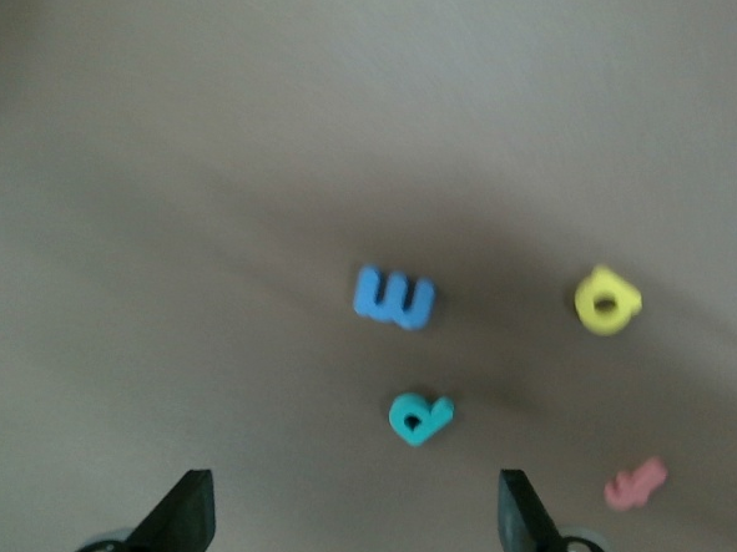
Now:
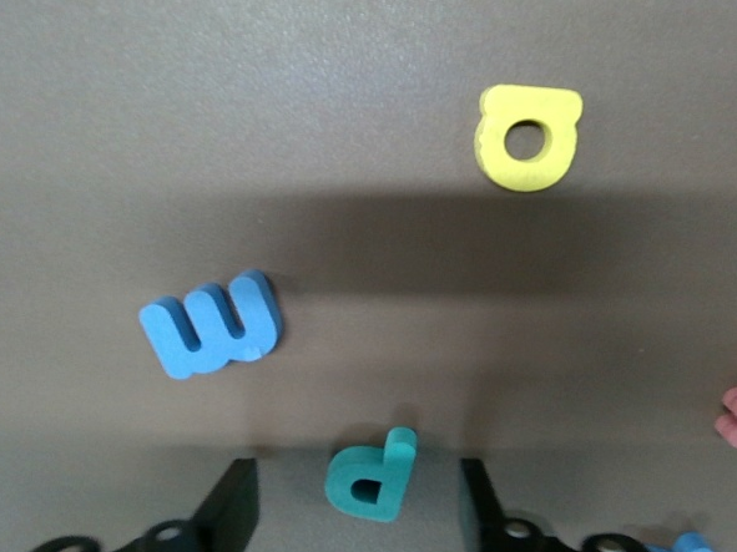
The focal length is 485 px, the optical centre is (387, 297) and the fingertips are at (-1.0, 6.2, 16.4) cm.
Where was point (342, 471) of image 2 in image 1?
[404, 404]
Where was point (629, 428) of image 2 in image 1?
[565, 469]
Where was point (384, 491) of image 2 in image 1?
[420, 427]
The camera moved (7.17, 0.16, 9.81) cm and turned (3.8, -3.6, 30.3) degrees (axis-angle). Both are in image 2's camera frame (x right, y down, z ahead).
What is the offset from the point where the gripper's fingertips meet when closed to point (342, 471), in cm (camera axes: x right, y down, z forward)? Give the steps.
Same point in image 1: (404, 404)
Lens distortion: small
Without the rotation = (404, 404) rotated by (-3.8, 3.6, -30.3) degrees = (495, 406)
Disparity in x = 495 - 342 = 153 px
Pixels from centre = 495 - 387 = 108 px
Depth = (focal length * move right - pixels from centre * move ahead) / disparity = (485 * 7.17 - 108 * 9.81) / 153 = (3477.45 - 1059.48) / 153 = 2417.97 / 153 = 15.8 cm
Right of the camera = (x - centre x) * depth / focal length = (342 - 387) * 15.8 / 485 = -1.5 cm
Down from the camera = (y - centre y) * depth / focal length = (471 - 297) * 15.8 / 485 = 5.7 cm
From the fingertips = (right, down, depth) - fingertips = (-1.5, 5.7, 15.8) - (-1.0, 6.2, 16.4) = (-0.5, -0.5, -0.6) cm
Would closing now pinch that exact spot? yes
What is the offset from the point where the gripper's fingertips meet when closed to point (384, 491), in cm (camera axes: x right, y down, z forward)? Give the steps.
Same point in image 1: (420, 427)
Lens distortion: small
Without the rotation = (420, 427) rotated by (-3.8, 3.6, -30.3) degrees = (522, 418)
Disparity in x = 522 - 384 = 138 px
Pixels from centre = 522 - 387 = 135 px
Depth = (focal length * move right - pixels from centre * move ahead) / disparity = (485 * 7.17 - 135 * 9.81) / 138 = (3477.45 - 1324.35) / 138 = 2153.1 / 138 = 15.6 cm
Right of the camera = (x - centre x) * depth / focal length = (384 - 387) * 15.6 / 485 = -0.1 cm
Down from the camera = (y - centre y) * depth / focal length = (491 - 297) * 15.6 / 485 = 6.2 cm
From the fingertips = (right, down, depth) - fingertips = (-0.1, 6.2, 15.6) - (-1.0, 6.2, 16.4) = (0.9, 0.0, -0.8) cm
Would closing now pinch that exact spot? yes
